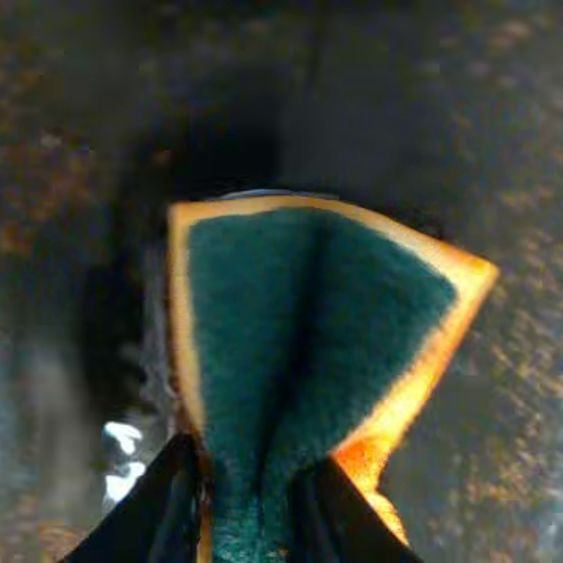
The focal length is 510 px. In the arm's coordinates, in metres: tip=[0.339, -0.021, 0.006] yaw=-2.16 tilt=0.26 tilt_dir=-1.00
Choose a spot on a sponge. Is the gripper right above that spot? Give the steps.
Sponge: pixel (324, 299)
Spot straight below the gripper: (238, 461)
Error right in the image ~ 0.014 m
Error up in the image ~ 0.032 m
Image right, in the arm's axes = (cos(yaw), sin(yaw)) = (cos(-2.16), sin(-2.16)) = (-0.556, -0.831)
Image up, in the arm's axes = (-sin(yaw), cos(yaw)) = (0.831, -0.556)
Move = error right * image right + error up * image up = 0.014 * (-0.556, -0.831) + 0.032 * (0.831, -0.556) = (0.019, -0.029) m
Target = tip + move = (0.339, -0.021) + (0.019, -0.029) = (0.358, -0.050) m
Distance to move = sqrt(0.019**2 + (-0.029)**2) = 0.035 m
Lined up (within 0.02 m)? 0.035 >= 0.02, so no
